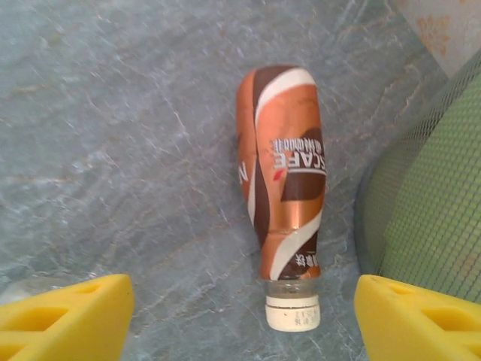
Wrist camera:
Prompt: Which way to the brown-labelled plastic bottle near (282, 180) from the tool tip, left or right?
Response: Right.

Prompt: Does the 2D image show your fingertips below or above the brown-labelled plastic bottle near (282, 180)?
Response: Below.

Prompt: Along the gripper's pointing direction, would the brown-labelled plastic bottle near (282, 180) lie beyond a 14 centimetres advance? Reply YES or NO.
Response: NO.

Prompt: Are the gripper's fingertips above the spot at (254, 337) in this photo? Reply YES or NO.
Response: YES.

